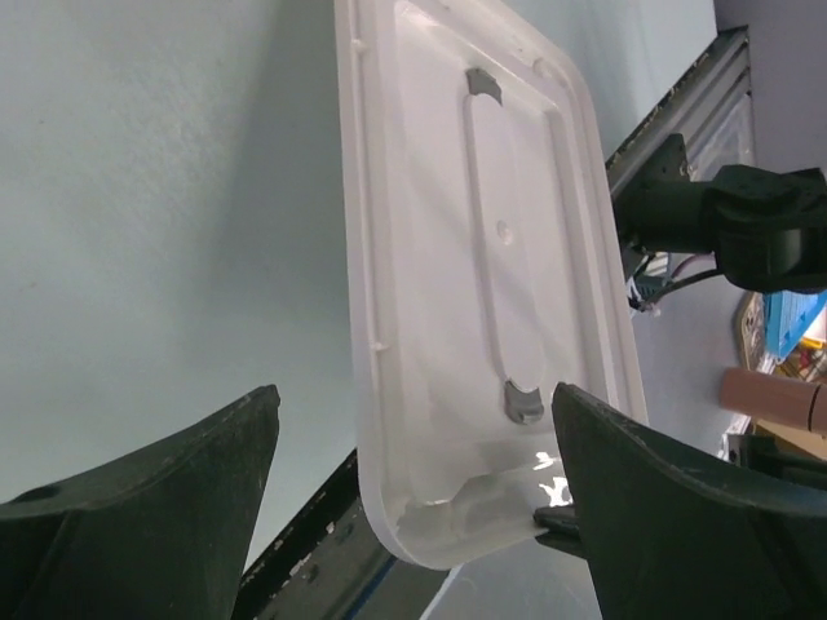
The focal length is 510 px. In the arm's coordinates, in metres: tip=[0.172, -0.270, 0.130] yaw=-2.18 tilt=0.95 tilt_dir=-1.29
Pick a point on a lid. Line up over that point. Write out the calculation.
Lid: pixel (489, 293)
Going straight down, the gripper lands at: (244, 314)
Error right in the picture ≈ 0.094 m
Error up in the picture ≈ 0.007 m
Picture right, in the arm's axes = (cos(yaw), sin(yaw)) = (cos(-2.18), sin(-2.18)) = (-0.572, -0.820)
Picture up, in the arm's axes = (-sin(yaw), cos(yaw)) = (0.820, -0.572)
Move = error right × picture right + error up × picture up = 0.094 × (-0.572, -0.820) + 0.007 × (0.820, -0.572) = (-0.048, -0.081) m
Goal = tip + move = (0.172, -0.270) + (-0.048, -0.081) = (0.124, -0.351) m
Length of the move = √((-0.048)² + (-0.081)²) = 0.094 m
Lined up before the move (within 0.02 m)? 0.094 ≥ 0.02, so no
